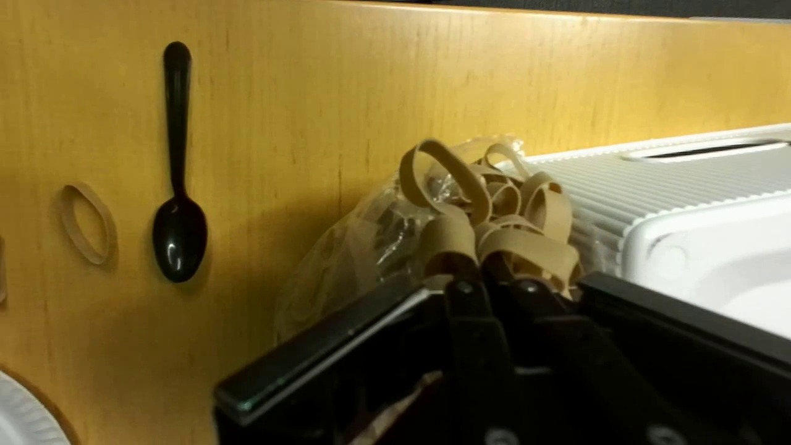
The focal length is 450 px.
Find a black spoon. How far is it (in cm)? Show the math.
Pixel: (180, 241)
Endpoints: (180, 42), (180, 282)
Span in pixels = 282 - 42 = 240 px
Actual span ~ 15.5 cm
Distance from the camera = focal length * actual span / span in pixels = 450 * 15.5 / 240 = 29.1 cm
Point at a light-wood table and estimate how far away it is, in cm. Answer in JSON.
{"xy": [247, 81], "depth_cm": 29.9}
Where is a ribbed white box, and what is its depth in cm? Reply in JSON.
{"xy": [581, 180], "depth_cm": 26.5}
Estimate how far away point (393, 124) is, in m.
0.317
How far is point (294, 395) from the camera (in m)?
0.089
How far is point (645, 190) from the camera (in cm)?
22.9
